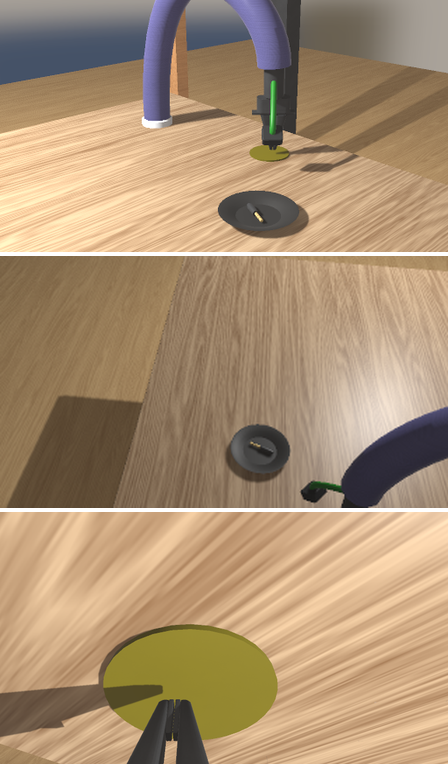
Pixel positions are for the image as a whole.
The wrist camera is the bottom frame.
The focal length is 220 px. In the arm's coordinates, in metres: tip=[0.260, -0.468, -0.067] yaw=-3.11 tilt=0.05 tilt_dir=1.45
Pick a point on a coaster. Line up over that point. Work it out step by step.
Coaster: pixel (194, 673)
Going straight down, the gripper lands at: (177, 682)
Gap right in the image ≈ 0.009 m
Gap up in the image ≈ 0.008 m
Image right, in the arm's axes = (cos(yaw), sin(yaw)) = (cos(-3.11), sin(-3.11)) = (-1.000, -0.032)
Image up, in the arm's axes = (-sin(yaw), cos(yaw)) = (0.032, -1.000)
Move = gap right × image right + gap up × image up = 0.009 × (-1.000, -0.032) + 0.008 × (0.032, -1.000) = (-0.009, -0.008) m
Target = tip + move = (0.260, -0.468) + (-0.009, -0.008) = (0.251, -0.476) m
Length of the move = √((-0.009)² + (-0.008)²) = 0.012 m
Lined up to begin with (within 0.02 m)? 0.012 < 0.02, so yes
